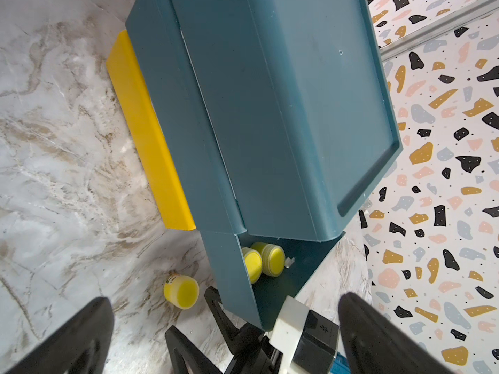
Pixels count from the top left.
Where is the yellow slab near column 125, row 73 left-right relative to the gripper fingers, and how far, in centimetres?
That's 9.9 cm to the left.
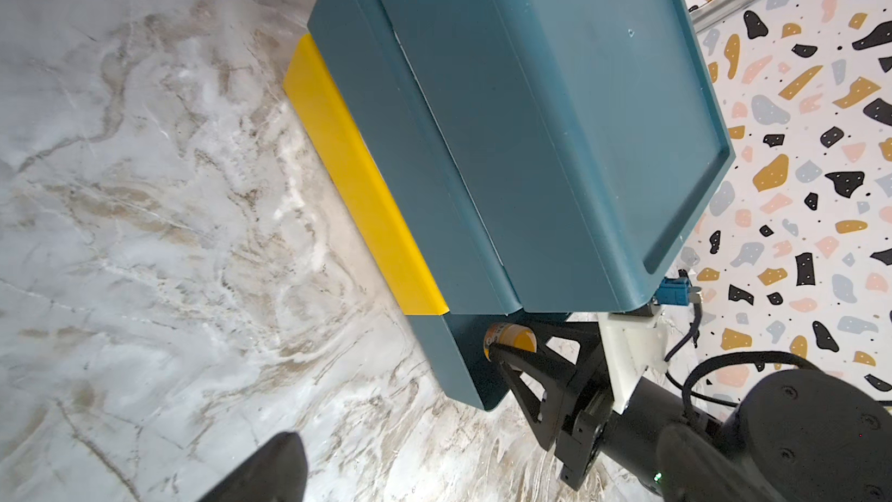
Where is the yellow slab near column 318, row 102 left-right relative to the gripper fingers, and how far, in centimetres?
That's 11.3 cm to the left.
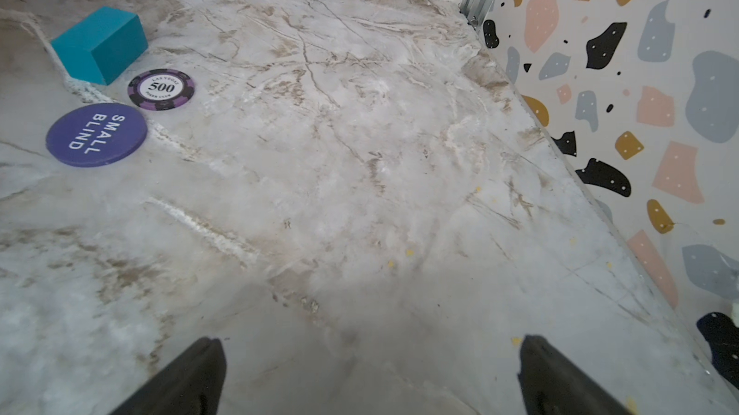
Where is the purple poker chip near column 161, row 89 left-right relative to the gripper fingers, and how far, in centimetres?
That's 14.9 cm to the left.
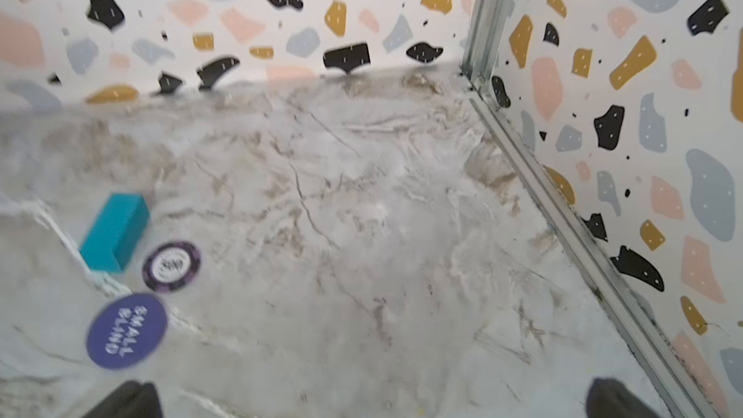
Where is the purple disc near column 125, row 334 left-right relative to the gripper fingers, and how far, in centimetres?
That's 16.4 cm to the left.
